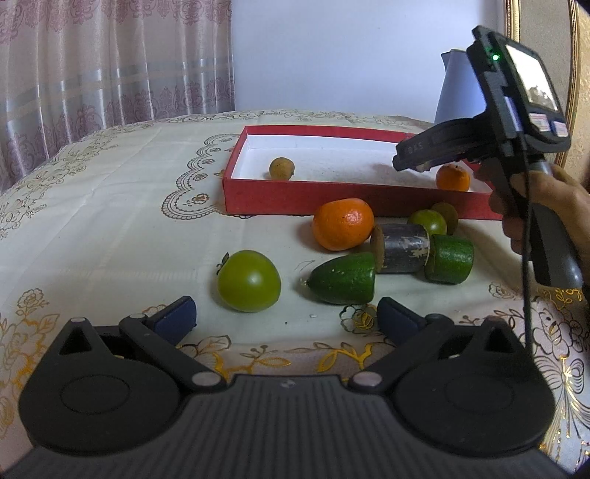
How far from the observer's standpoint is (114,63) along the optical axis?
0.666 metres

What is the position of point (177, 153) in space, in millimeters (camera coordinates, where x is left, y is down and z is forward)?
(170, -123, 386)

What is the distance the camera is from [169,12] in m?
0.714

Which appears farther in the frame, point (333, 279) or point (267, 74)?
point (267, 74)

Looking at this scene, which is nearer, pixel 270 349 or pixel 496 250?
pixel 270 349

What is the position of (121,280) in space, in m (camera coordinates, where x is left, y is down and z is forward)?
(0.119, 0.033, 0.169)

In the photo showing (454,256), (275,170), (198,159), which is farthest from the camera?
(198,159)

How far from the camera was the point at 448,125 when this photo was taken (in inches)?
6.62

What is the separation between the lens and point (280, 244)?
0.686 ft

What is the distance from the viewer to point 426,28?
79.2cm

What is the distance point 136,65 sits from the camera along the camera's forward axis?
0.729 m

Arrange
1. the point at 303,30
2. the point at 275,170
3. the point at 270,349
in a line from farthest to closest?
the point at 303,30 > the point at 275,170 > the point at 270,349

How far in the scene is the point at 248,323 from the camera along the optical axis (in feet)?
0.488

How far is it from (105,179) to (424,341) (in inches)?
15.38

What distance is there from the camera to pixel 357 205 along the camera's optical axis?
0.189 m

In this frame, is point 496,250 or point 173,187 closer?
point 496,250

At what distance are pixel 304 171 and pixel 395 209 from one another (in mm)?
121

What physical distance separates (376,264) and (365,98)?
113.0 centimetres

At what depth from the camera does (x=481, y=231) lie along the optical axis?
0.767 feet

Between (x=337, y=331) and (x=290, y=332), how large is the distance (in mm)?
26

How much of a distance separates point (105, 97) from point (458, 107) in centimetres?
100.7

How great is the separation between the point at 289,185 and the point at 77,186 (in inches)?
11.97

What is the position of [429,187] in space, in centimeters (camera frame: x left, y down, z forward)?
(-17.5, -5.8, 30.7)
